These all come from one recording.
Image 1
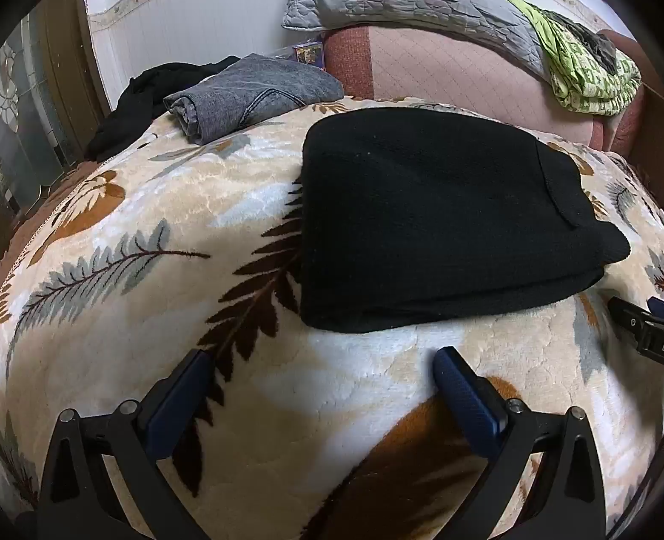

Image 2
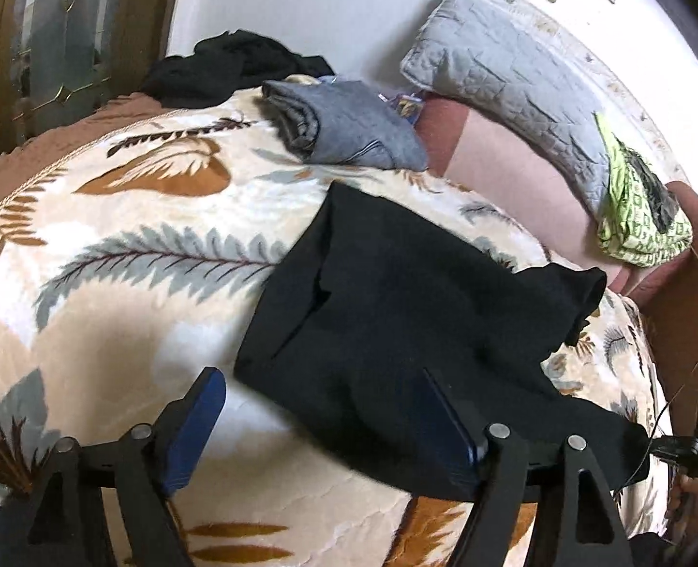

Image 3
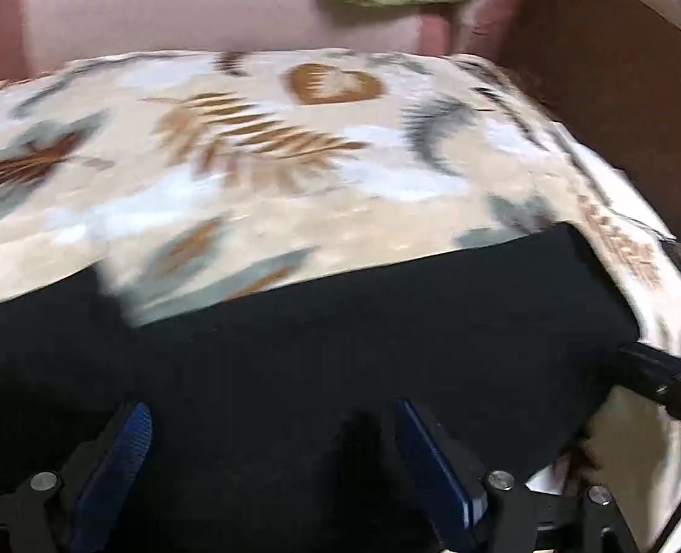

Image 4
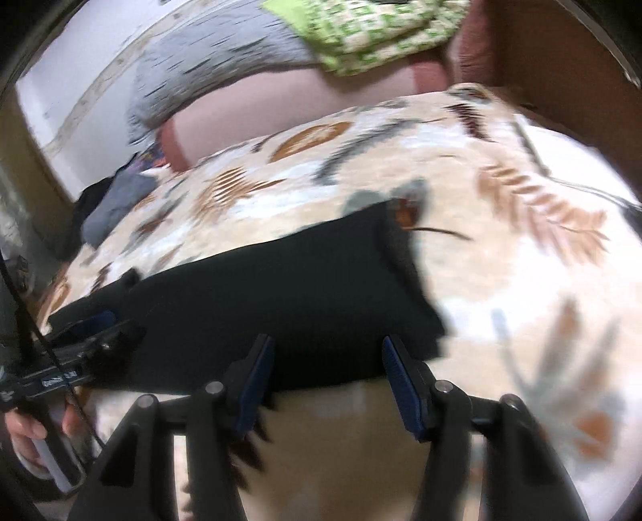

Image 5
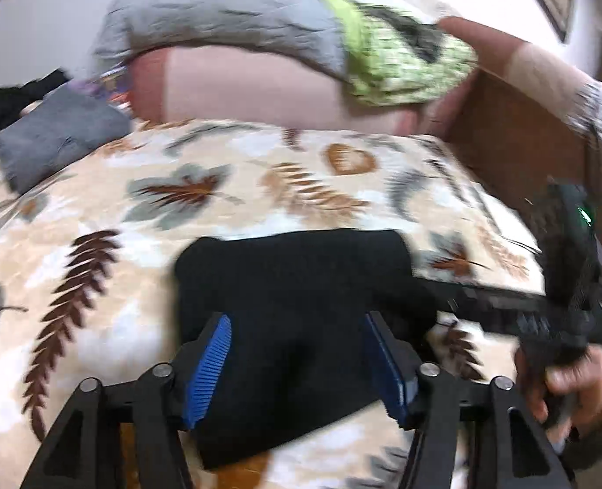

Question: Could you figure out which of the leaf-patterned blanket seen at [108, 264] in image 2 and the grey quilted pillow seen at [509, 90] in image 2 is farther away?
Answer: the grey quilted pillow

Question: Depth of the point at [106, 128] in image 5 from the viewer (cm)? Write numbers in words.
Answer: thirty-five centimetres

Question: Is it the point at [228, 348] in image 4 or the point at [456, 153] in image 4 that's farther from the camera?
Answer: the point at [456, 153] in image 4

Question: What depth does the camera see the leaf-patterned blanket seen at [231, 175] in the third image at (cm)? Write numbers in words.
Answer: twenty-three centimetres

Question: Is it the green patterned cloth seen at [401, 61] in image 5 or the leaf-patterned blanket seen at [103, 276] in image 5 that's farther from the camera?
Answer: the green patterned cloth

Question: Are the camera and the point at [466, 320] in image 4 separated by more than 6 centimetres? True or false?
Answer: true

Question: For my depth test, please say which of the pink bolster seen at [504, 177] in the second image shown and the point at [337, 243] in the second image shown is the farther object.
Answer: the pink bolster seen at [504, 177] in the second image shown

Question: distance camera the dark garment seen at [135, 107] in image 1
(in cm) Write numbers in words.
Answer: thirty-five centimetres

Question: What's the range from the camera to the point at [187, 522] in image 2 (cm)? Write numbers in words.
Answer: nine centimetres

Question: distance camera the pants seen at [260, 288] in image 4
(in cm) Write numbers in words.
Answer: seventeen centimetres

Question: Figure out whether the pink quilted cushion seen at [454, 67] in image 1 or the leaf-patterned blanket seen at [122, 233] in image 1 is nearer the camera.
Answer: the leaf-patterned blanket

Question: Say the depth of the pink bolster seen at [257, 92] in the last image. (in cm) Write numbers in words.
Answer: fifty-three centimetres

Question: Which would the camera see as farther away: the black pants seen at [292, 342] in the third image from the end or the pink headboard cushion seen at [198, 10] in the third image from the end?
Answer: the pink headboard cushion

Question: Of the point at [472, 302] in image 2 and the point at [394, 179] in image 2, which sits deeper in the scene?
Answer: the point at [394, 179] in image 2

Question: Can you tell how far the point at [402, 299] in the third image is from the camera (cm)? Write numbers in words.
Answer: seventeen centimetres

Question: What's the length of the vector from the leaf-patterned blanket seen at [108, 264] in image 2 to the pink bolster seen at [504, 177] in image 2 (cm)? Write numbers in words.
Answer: seventy centimetres

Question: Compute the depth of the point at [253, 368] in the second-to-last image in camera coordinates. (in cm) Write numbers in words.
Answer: nine centimetres

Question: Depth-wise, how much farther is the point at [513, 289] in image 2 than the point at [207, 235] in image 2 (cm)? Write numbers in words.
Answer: three centimetres

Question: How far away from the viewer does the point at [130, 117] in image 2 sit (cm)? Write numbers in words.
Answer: thirty-one centimetres

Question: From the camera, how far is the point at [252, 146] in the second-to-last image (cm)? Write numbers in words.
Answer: forty-four centimetres

